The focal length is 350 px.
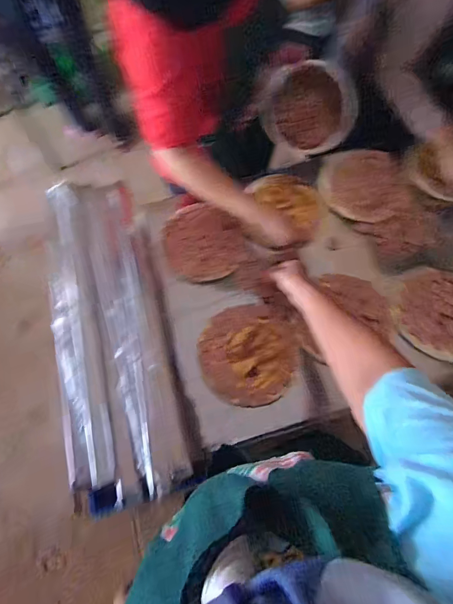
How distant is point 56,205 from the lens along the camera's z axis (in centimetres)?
71.8

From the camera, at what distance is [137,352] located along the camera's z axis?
23.64 inches

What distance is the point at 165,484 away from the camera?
0.522 metres

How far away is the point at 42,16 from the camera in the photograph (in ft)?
5.115

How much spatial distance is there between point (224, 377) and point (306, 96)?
0.649 metres

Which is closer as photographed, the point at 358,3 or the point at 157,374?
the point at 157,374

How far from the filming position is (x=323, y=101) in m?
0.803

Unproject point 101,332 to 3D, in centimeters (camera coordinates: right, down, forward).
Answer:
(-22.0, 5.4, 62.3)

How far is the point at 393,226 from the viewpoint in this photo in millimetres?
817

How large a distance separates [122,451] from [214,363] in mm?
234

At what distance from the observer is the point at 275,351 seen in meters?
0.722

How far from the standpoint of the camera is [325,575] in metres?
0.173

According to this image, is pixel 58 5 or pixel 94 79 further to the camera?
pixel 94 79

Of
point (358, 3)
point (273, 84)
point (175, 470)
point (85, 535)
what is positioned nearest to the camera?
point (175, 470)

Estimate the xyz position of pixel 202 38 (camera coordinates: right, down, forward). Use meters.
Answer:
(-0.047, -0.510, 0.683)

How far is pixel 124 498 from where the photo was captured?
52.2 cm

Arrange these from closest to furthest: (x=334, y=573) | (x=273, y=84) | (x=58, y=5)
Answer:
1. (x=334, y=573)
2. (x=273, y=84)
3. (x=58, y=5)

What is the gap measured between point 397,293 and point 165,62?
654 millimetres

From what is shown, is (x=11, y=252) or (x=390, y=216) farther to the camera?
(x=11, y=252)

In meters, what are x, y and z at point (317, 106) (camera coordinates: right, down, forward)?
(0.207, -0.448, 0.806)

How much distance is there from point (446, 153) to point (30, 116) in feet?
6.885

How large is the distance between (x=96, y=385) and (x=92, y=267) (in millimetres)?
221

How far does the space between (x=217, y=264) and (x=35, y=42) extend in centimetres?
162.6
